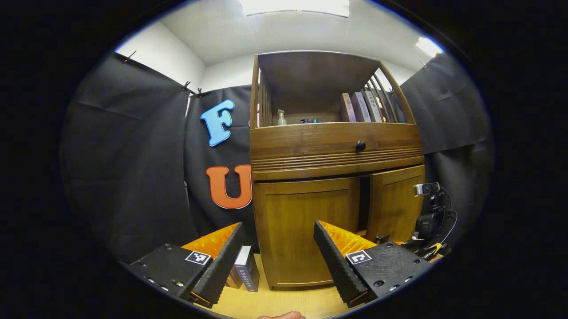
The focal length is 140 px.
the spot at x=227, y=233 distance from viewpoint: 0.11 m
the wooden shoe cabinet seen at x=333, y=154 distance from viewpoint: 0.31 m
the round knob seen at x=360, y=145 distance from viewpoint: 0.29 m
the spot at x=252, y=87 distance from viewpoint: 0.38 m
the spot at x=304, y=128 distance from viewpoint: 0.31 m
the spot at x=266, y=89 distance from viewpoint: 0.60 m
lens-to-spot at x=264, y=55 distance: 0.42 m
the spot at x=386, y=185 vs the spot at x=213, y=121 farther: The spot at x=213, y=121
